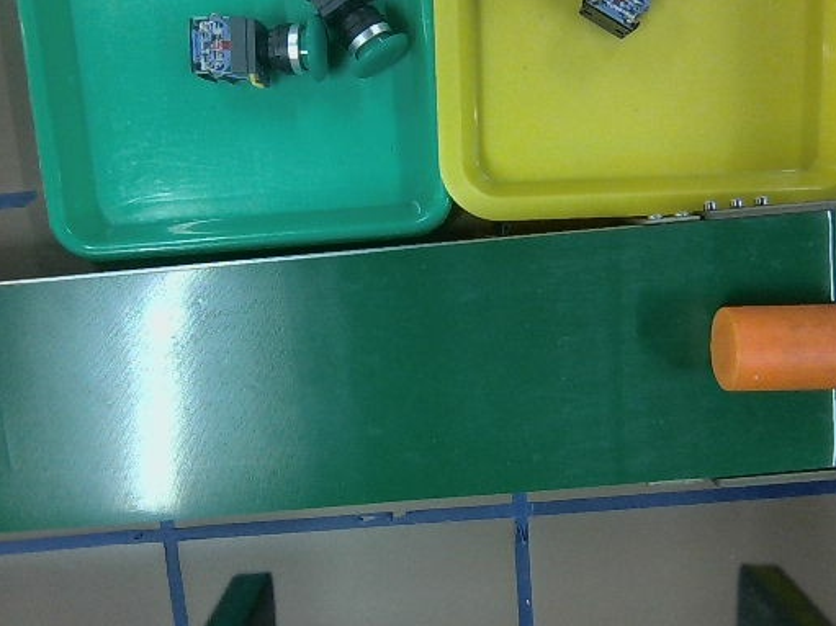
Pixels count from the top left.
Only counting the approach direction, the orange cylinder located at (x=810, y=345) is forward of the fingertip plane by 24.1 cm.
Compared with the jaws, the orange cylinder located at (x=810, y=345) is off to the right.
